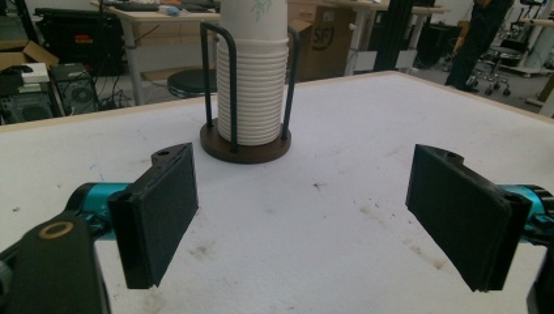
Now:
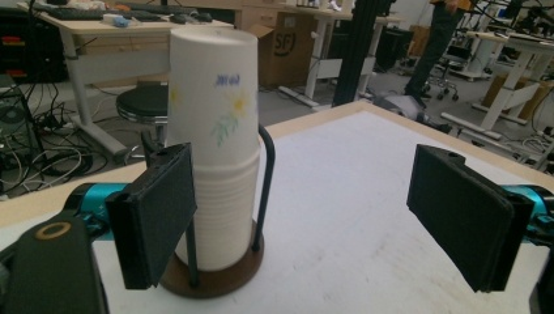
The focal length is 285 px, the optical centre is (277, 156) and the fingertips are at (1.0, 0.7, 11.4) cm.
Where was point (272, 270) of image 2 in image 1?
[297, 155]
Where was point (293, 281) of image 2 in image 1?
[314, 162]
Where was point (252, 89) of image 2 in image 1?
out of view
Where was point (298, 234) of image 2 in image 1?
[321, 138]
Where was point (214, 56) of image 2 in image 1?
out of view
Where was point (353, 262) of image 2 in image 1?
[367, 157]
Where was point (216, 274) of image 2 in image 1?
[251, 147]
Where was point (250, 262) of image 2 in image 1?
[279, 146]
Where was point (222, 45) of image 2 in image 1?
out of view
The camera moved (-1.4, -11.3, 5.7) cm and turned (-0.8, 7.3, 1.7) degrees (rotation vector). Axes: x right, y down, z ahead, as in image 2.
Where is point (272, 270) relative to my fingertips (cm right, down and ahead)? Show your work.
Same point in image 1: (297, 155)
Lens distortion: small
Without the rotation = (297, 155) rotated by (0.8, -7.3, -1.7) degrees = (261, 151)
Shift in y = 151 - 270 = -119 px
Pixels from centre = 151 - 156 = -5 px
Depth = (focal length * move down - pixels from centre * move ahead) / shift = (285 * (-11.3) - (-5) * 5.7) / (-119) = (-3220.5 - (-28.5)) / (-119) = -3192 / (-119) = 26.8 cm
Right of the camera = (x - centre x) * depth / focal length = (272 - 277) * 26.8 / 285 = -0.5 cm
Down from the camera = (y - centre y) * depth / focal length = (270 - 156) * 26.8 / 285 = 10.7 cm
Offset = (right, down, depth) - fingertips = (-0.5, 10.7, 26.8) - (1.0, 0.7, 11.4) = (-1.5, 10.0, 15.4) cm
Would the fingertips close on that exact spot? no
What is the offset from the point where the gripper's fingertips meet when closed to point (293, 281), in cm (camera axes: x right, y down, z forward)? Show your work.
Same point in image 1: (314, 162)
Lens distortion: small
Without the rotation = (314, 162) rotated by (0.8, -7.3, -1.7) degrees = (278, 157)
Shift in y = 157 - 281 = -124 px
Pixels from centre = 157 - 156 = 1 px
Depth = (focal length * move down - pixels from centre * move ahead) / shift = (285 * (-11.3) - 1 * 5.7) / (-124) = (-3220.5 - 5.7) / (-124) = -3226.2 / (-124) = 26.0 cm
Right of the camera = (x - centre x) * depth / focal length = (293 - 277) * 26.0 / 285 = 1.5 cm
Down from the camera = (y - centre y) * depth / focal length = (281 - 156) * 26.0 / 285 = 11.4 cm
Offset = (right, down, depth) - fingertips = (1.5, 11.4, 26.0) - (1.0, 0.7, 11.4) = (0.5, 10.7, 14.6) cm
Would the fingertips close on that exact spot? no
